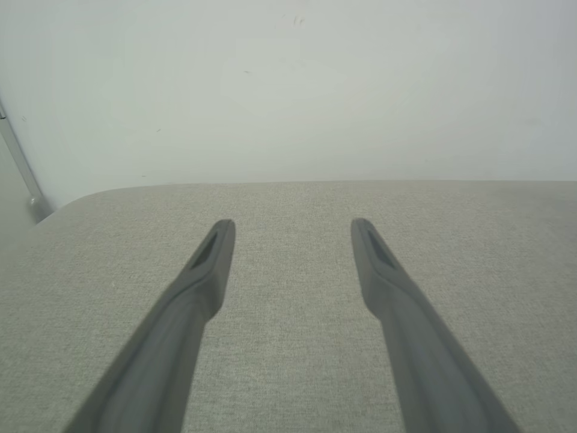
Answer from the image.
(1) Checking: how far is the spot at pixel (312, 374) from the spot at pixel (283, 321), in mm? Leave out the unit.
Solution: 50
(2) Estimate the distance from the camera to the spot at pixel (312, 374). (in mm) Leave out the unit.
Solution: 215
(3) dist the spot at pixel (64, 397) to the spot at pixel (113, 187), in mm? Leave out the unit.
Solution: 663
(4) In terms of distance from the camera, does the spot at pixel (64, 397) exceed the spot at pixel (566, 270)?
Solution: no
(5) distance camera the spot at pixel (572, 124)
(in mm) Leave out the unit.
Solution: 630
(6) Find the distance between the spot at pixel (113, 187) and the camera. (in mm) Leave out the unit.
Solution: 769
